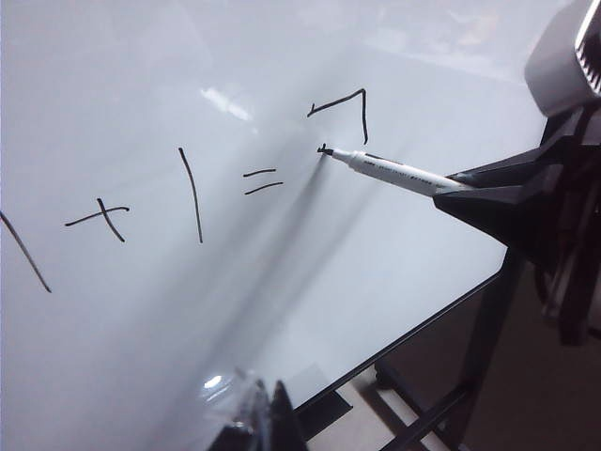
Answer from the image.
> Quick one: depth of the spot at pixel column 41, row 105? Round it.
20 cm
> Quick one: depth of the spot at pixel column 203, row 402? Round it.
38 cm
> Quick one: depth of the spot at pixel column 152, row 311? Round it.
30 cm
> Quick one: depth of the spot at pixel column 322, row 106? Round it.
30 cm
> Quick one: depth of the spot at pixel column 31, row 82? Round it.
19 cm
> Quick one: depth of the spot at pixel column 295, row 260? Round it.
36 cm
